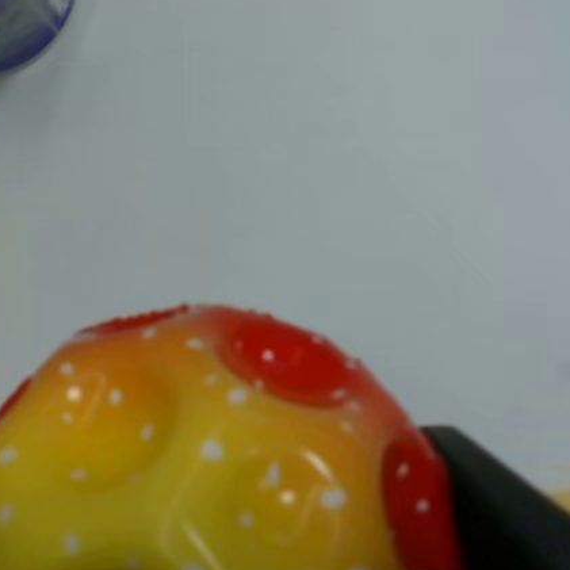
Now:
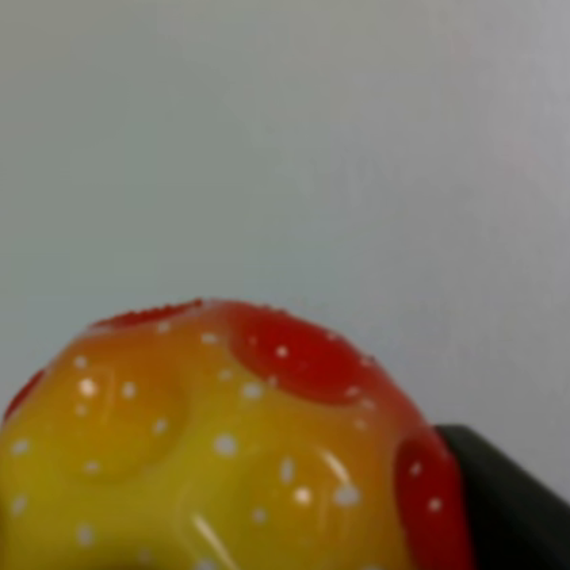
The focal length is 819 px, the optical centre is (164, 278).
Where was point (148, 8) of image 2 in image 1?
out of view
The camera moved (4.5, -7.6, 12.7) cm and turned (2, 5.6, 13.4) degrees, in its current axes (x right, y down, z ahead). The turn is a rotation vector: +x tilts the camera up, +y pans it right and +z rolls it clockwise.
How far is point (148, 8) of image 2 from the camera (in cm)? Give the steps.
Same point in image 1: out of view, so can't triangulate
Estimated depth ≈ 16.6 cm
